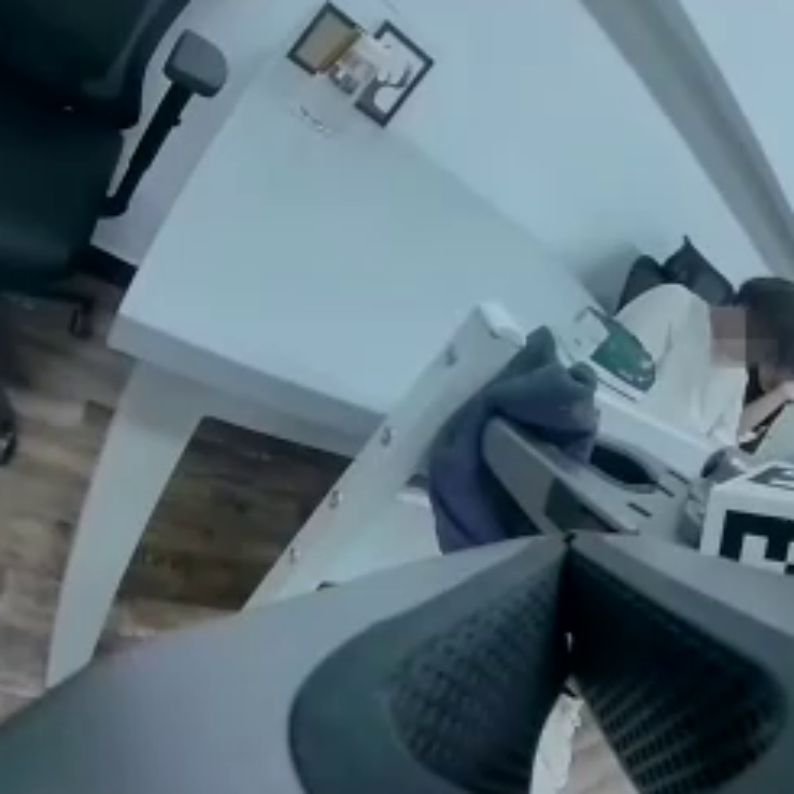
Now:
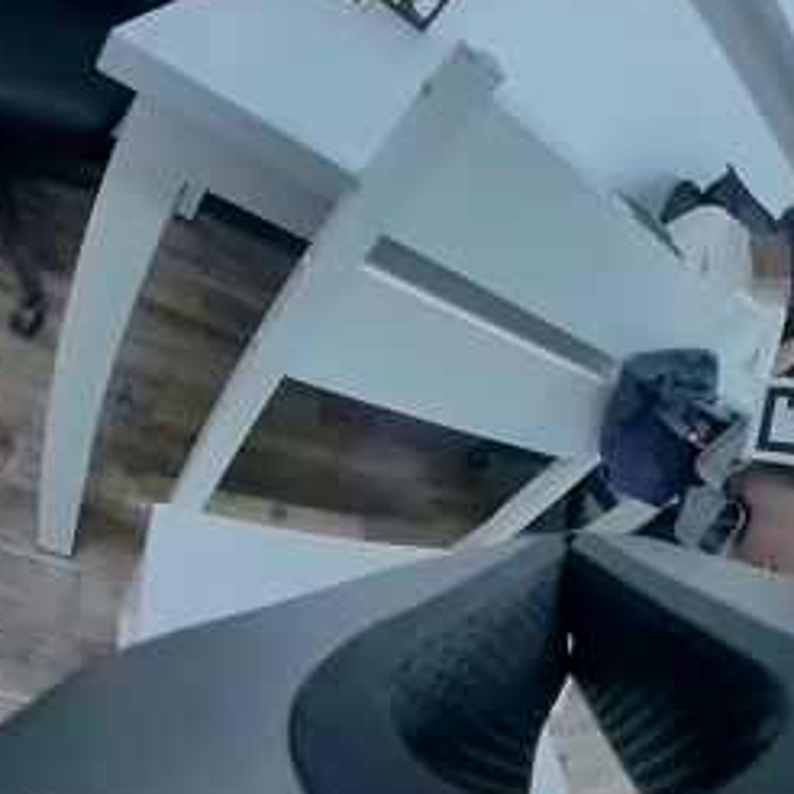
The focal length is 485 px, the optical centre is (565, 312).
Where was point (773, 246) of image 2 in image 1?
[731, 315]
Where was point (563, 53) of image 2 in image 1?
[521, 140]
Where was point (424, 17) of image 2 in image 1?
[385, 112]
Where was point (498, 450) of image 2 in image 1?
hidden
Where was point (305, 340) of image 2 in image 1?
[341, 555]
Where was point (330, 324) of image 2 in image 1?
[364, 540]
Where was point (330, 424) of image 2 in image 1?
hidden
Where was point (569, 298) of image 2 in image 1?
hidden
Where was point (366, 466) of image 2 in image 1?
hidden
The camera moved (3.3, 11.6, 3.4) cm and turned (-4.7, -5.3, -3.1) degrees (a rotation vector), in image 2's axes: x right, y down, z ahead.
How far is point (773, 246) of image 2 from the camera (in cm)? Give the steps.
Match in image 1: (731, 315)
Lens distortion: too large to triangulate
Estimated depth ≈ 121.6 cm
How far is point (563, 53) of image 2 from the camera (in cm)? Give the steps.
Match in image 1: (521, 140)
Lens distortion: too large to triangulate
Estimated depth ≈ 122.1 cm
